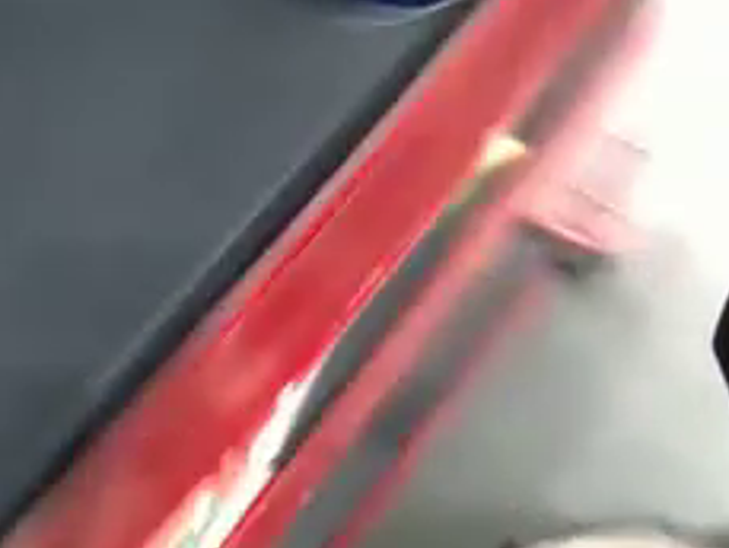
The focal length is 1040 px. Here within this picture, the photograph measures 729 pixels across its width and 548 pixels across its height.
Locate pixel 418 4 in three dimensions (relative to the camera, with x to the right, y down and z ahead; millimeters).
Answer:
(15, -80, 322)

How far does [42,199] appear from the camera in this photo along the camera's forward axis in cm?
27.8

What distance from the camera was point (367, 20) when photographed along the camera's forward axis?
0.320 m

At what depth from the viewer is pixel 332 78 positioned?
31.2 cm

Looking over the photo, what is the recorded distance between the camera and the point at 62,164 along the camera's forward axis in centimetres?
28.4

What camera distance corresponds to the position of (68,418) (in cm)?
25.8

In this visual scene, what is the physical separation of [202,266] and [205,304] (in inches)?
0.41

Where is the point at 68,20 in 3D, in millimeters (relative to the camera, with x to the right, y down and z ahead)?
(-88, -74, 303)

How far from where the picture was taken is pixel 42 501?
24.5 centimetres

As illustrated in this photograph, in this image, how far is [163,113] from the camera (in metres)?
0.296

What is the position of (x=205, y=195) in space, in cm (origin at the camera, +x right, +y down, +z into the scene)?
(-4.5, -2.1, 28.9)

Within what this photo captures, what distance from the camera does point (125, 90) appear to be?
29.7cm

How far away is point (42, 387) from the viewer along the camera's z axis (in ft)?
0.843
